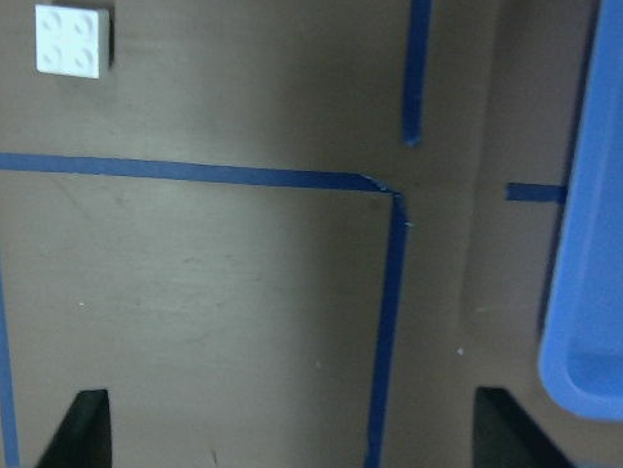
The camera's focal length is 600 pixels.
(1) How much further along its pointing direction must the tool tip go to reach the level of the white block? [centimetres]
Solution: Moving straight along its axis, the tool tip reaches the level of the white block after 15.7 cm.
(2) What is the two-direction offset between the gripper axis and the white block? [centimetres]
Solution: The sideways and vertical offset from the gripper's axis to the white block is 10.3 cm to the left and 11.5 cm up.
